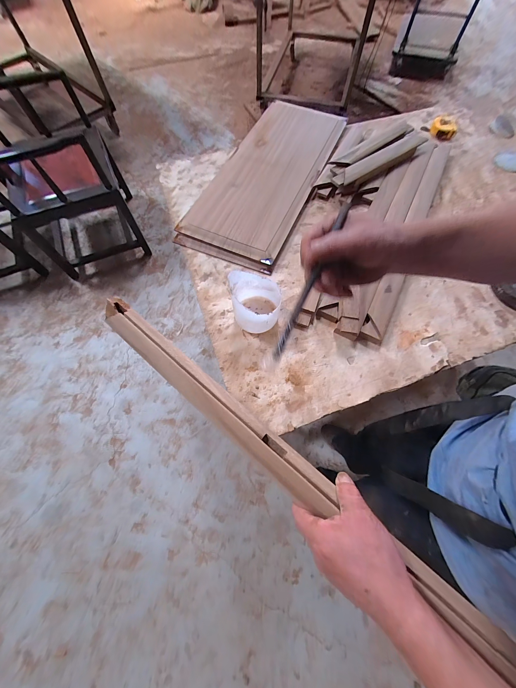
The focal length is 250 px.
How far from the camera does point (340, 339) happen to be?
0.53 m

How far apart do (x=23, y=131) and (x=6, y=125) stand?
0.12 meters

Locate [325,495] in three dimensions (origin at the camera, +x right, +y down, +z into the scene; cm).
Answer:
(7.9, 17.8, 28.9)

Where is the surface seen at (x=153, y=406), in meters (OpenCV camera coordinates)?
(-0.507, 0.301, 1.193)

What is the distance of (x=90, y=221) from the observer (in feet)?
5.12

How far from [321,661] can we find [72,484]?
1158 mm

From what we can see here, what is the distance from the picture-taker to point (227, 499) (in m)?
1.04

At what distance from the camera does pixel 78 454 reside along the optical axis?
43.43 inches

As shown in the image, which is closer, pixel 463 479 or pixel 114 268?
pixel 463 479

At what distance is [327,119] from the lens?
788 mm

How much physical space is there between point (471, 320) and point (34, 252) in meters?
2.02

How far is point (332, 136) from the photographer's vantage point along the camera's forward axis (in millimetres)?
780

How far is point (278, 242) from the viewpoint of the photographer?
0.61 m

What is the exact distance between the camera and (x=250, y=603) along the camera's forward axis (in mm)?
929

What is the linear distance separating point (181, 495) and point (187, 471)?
91mm

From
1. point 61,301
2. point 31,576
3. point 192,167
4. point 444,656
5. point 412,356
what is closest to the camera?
point 444,656

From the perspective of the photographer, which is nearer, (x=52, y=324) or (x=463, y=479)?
(x=463, y=479)

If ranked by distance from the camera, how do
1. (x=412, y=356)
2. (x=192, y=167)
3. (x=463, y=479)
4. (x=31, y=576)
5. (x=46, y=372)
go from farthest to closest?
(x=46, y=372)
(x=31, y=576)
(x=192, y=167)
(x=412, y=356)
(x=463, y=479)

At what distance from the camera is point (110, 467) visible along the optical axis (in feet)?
3.54

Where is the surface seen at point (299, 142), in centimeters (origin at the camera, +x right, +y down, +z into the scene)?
(13.4, -65.5, 80.2)

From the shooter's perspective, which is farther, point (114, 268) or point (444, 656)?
point (114, 268)

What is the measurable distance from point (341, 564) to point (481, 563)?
253mm

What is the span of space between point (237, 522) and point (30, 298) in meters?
1.59
